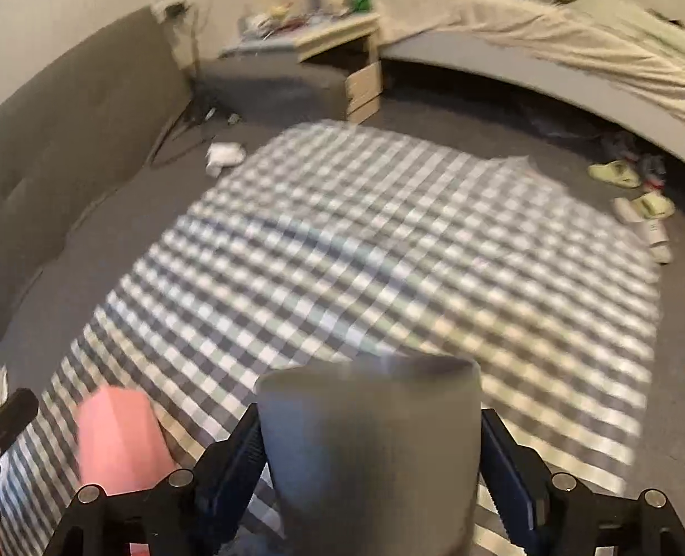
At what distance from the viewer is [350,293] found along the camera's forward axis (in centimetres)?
20.8

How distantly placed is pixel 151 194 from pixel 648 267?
88.0cm

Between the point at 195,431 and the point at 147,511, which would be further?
the point at 195,431

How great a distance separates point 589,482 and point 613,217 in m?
1.145

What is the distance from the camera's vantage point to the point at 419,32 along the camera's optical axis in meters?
1.065

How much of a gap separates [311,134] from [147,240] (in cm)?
45.5

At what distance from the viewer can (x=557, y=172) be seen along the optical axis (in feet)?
3.445

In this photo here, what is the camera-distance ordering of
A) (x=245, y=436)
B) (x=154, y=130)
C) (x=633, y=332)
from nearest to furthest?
(x=245, y=436) → (x=633, y=332) → (x=154, y=130)

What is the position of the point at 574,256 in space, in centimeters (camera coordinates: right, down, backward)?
(16.3, -2.0, -20.5)

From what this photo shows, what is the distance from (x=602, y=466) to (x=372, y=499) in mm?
145

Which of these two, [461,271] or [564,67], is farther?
[564,67]

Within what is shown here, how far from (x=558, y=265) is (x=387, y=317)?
12.6 cm

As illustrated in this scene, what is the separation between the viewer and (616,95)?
0.762m

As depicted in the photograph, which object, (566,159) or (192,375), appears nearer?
(192,375)

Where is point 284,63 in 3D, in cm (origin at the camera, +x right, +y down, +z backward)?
(-15.5, -54.5, -74.1)

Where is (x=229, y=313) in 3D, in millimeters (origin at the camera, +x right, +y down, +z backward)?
(-73, 21, -213)

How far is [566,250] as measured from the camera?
209 millimetres

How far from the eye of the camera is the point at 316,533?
2.89 inches

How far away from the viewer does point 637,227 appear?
81.0 cm

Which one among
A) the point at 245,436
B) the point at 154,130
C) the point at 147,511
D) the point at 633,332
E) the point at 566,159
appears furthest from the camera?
the point at 566,159

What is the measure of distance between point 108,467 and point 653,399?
3.120ft

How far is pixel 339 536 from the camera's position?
0.071m

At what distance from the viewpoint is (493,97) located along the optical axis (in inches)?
55.62
